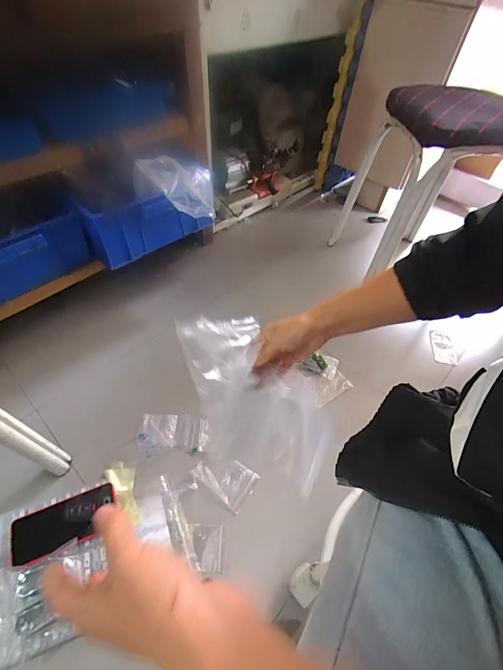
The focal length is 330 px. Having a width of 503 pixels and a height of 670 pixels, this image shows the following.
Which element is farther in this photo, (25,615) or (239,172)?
(239,172)

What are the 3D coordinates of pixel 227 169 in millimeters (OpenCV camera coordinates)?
(-79, -550, 1089)

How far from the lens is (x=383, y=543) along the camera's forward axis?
0.248 meters

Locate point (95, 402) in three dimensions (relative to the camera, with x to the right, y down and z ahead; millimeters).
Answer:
(-406, 175, 854)

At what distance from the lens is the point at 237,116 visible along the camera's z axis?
44.65 inches

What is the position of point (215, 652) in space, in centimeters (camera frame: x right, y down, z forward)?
(-1.6, 13.6, 14.0)

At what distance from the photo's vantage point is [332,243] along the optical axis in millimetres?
1138

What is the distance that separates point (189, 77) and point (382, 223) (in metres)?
0.825

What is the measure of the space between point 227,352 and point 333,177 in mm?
1179

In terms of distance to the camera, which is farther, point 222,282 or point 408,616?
point 222,282

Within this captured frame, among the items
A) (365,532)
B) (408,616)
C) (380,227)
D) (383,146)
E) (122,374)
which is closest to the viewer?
(408,616)

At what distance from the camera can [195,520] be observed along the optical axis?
1.896ft

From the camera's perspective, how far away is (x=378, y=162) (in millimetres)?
1092

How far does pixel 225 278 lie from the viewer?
3.712 ft

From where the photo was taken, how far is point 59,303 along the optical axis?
82.3 cm

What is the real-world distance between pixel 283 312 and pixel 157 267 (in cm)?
47.1

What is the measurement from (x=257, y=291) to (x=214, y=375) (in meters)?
0.770

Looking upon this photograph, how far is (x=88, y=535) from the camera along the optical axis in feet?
1.736

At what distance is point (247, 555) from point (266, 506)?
8.5 centimetres

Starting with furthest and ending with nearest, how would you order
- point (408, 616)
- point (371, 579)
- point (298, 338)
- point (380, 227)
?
point (380, 227)
point (298, 338)
point (371, 579)
point (408, 616)

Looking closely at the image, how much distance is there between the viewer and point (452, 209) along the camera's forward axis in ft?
4.316

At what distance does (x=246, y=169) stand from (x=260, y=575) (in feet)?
3.690

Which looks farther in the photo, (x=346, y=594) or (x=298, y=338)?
(x=298, y=338)
